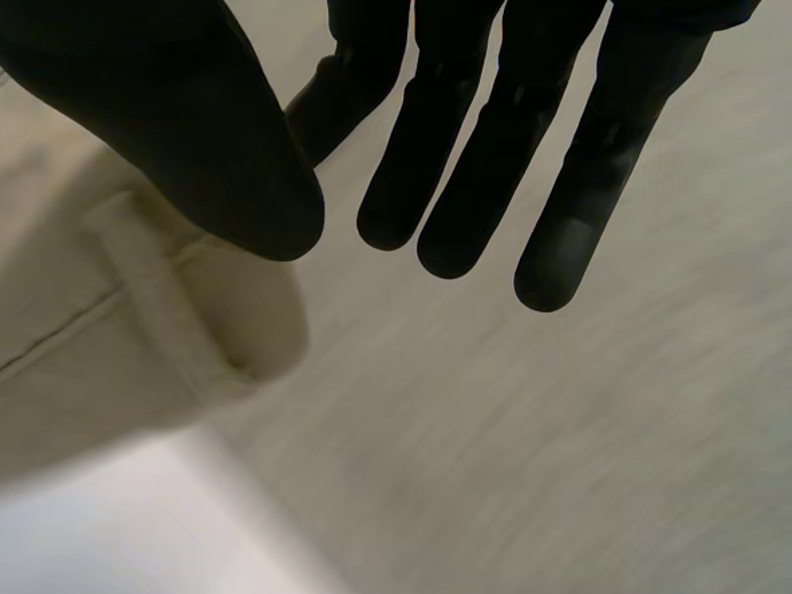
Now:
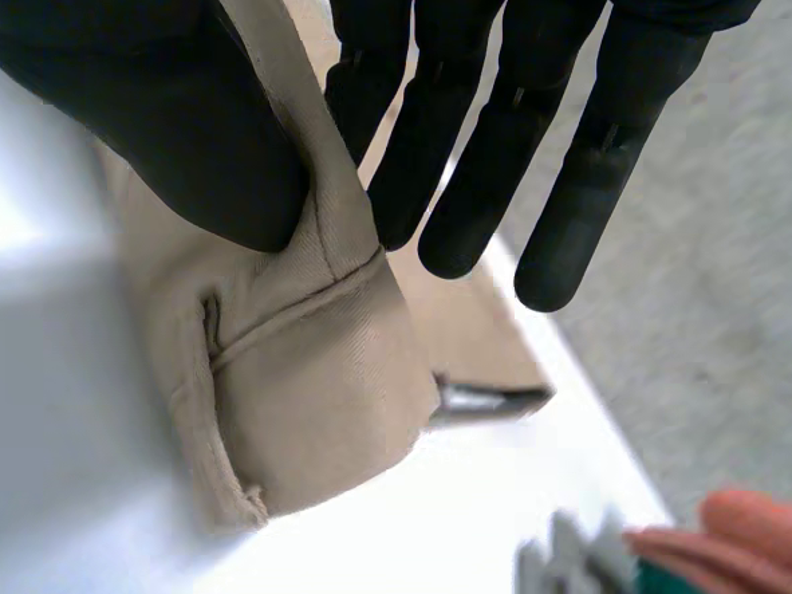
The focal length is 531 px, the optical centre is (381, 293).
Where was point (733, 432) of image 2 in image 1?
[412, 574]
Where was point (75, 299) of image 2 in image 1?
out of view
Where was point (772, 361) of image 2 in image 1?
[421, 509]
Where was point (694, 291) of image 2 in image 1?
[354, 464]
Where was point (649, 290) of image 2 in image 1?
[321, 470]
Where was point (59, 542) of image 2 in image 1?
out of view
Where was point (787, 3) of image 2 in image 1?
[356, 241]
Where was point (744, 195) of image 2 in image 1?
[368, 382]
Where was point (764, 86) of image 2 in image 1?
[358, 300]
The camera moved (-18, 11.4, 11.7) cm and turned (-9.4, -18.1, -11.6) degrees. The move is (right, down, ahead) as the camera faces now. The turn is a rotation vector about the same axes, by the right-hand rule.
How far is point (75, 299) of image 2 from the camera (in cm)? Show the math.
Match in image 1: out of view, so can't triangulate
Depth by eye ≈ 16.4 cm
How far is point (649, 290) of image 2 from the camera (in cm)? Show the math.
Match in image 1: (321, 470)
Lens distortion: small
With the camera's turn undone = (321, 470) rotated by (9.4, 18.1, 11.6) degrees = (464, 380)
Disparity in x = 464 - 649 = -185 px
Pixels from centre = 464 - 381 = 83 px
Depth = (focal length · move right - pixels from centre · move ahead) / disparity = (531 · (-18) - 83 · 11.7) / (-185) = (-9558 - 971.1) / (-185) = -10529.1 / (-185) = 56.9 cm
